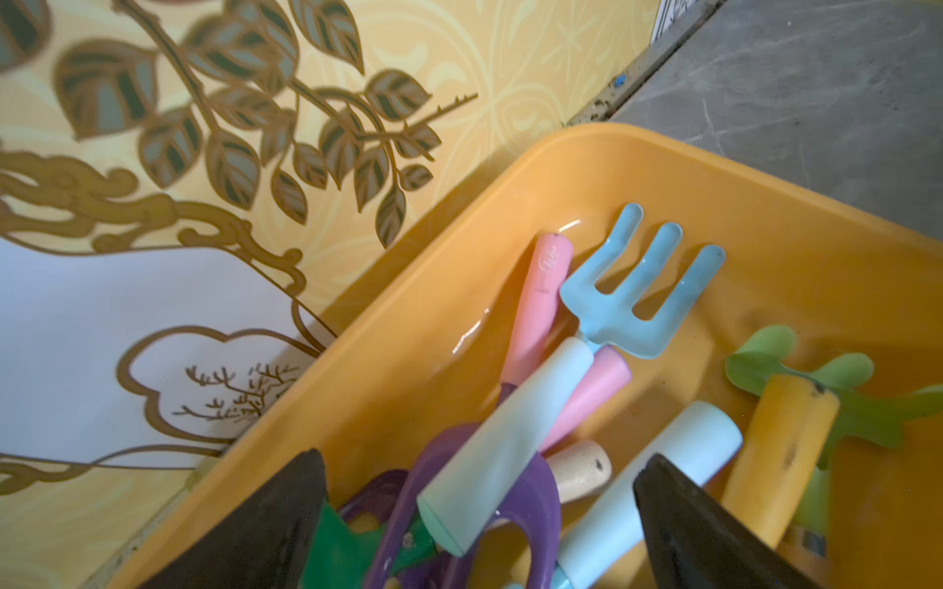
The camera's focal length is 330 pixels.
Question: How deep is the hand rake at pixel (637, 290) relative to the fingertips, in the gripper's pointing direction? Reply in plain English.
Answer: Moving straight along its axis, the tool tip reaches the level of the hand rake at pixel (637, 290) after 0.120 m.

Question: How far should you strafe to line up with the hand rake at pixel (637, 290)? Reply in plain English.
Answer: The side-to-side move that centers the gripper on the hand rake at pixel (637, 290) is 0.102 m right.

